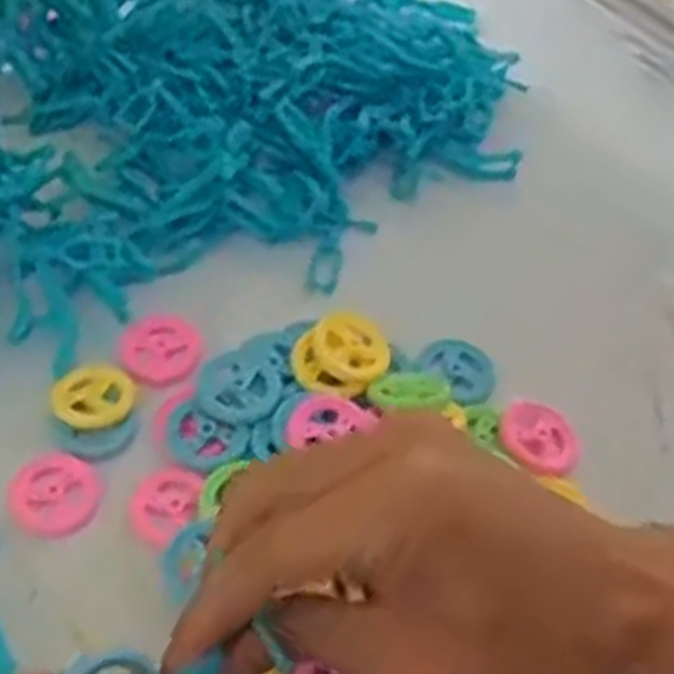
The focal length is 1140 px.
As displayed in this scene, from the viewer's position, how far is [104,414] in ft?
1.301

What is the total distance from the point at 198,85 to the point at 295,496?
259 mm

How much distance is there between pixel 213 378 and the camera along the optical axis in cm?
40.5

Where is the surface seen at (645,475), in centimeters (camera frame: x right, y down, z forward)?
(11.7, 5.3, 43.7)

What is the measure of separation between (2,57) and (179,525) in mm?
229

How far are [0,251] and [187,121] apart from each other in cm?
10.1

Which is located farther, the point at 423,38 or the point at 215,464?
the point at 423,38

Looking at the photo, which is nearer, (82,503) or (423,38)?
(82,503)

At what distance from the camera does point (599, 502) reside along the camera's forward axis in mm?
441

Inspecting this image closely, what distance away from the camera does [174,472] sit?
1.277 feet

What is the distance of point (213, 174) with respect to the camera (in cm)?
45.0

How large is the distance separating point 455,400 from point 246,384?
0.075m

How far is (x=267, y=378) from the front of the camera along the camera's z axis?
0.409 metres

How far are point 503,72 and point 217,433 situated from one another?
232mm

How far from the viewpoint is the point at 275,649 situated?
281 millimetres

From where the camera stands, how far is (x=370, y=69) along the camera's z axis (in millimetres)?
487

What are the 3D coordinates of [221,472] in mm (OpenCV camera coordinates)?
(-40, 47, 388)

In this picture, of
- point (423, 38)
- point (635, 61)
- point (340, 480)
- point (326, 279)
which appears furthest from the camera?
point (635, 61)

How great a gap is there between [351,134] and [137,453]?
6.58 inches

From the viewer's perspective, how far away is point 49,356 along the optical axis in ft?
1.339

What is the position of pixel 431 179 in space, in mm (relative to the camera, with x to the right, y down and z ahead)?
(40, -67, 493)

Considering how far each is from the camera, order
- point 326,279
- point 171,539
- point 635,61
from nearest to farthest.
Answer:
1. point 171,539
2. point 326,279
3. point 635,61
